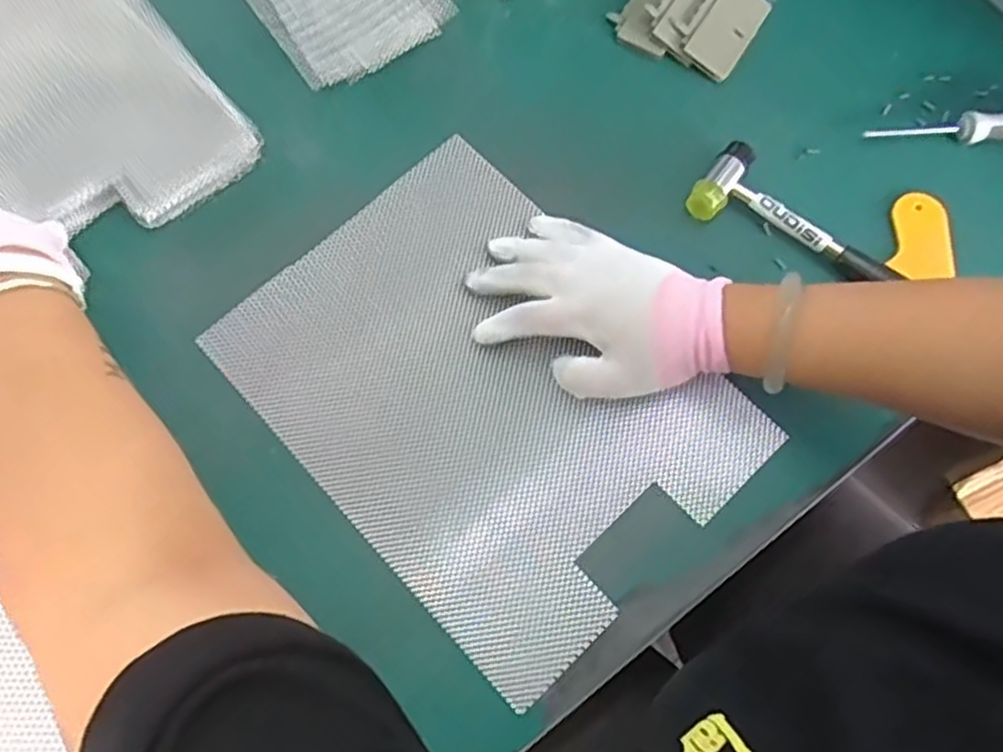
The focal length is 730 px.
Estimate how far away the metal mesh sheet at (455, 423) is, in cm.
50.4
